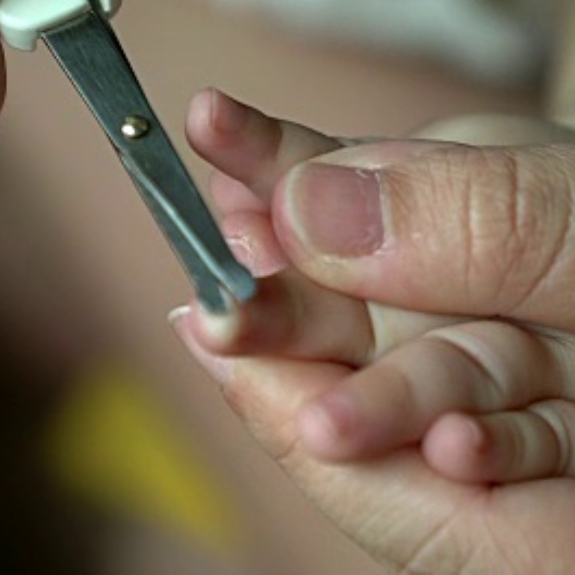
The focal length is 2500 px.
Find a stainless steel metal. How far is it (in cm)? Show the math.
Pixel: (150, 159)
Opposite edges: (70, 22), (235, 304)
Apparent size = √((235 - 70)² + (304 - 22)²) = 327 px
Real size ≈ 3.6 cm
Distance = focal length · real size / apparent size = 2500 · 3.6 / 327 = 27.5 cm
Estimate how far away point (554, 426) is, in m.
0.286
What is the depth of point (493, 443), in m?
0.271
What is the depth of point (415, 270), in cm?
27.7
